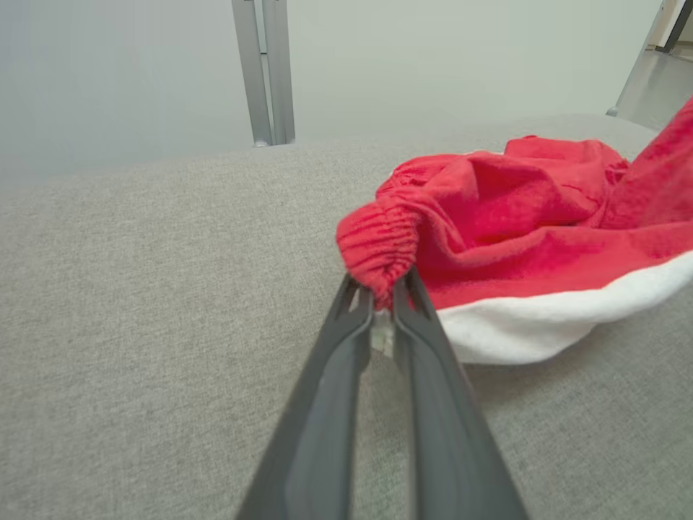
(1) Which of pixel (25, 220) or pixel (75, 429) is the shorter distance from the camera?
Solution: Pixel (75, 429) is nearer the lens.
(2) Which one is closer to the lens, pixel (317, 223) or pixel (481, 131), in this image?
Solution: Pixel (317, 223) is the nearer one.
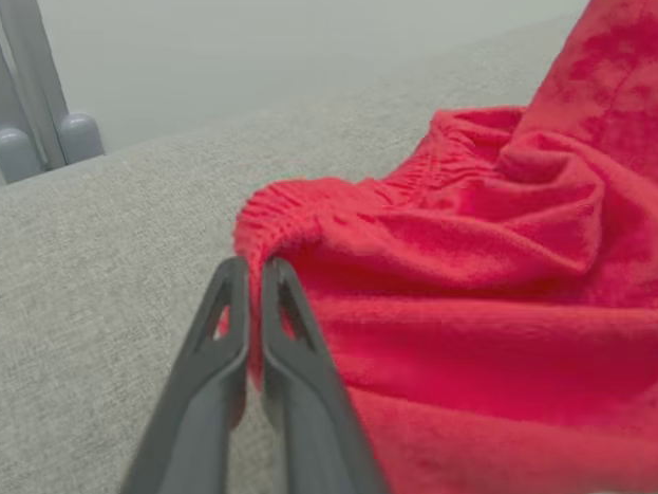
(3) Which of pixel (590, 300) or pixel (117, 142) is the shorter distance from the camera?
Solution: Pixel (590, 300) is nearer the lens.
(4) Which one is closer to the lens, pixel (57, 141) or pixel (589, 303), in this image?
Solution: Pixel (589, 303) is the nearer one.
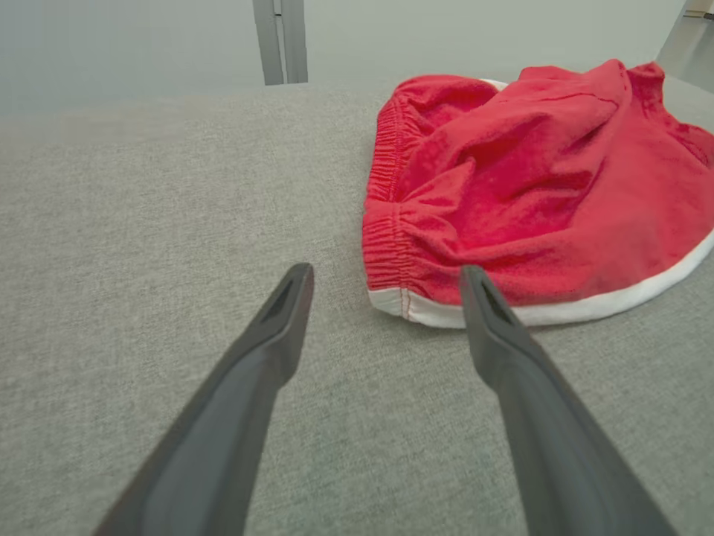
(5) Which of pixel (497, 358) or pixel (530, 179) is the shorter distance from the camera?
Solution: Pixel (497, 358) is nearer the lens.
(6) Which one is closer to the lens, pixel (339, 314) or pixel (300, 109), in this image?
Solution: Pixel (339, 314) is the nearer one.
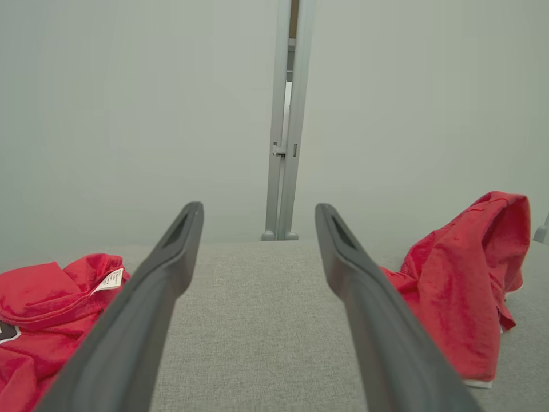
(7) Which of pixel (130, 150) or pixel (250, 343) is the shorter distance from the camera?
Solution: Pixel (250, 343) is nearer the lens.
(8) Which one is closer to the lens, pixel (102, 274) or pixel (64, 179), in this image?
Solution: Pixel (102, 274) is the nearer one.
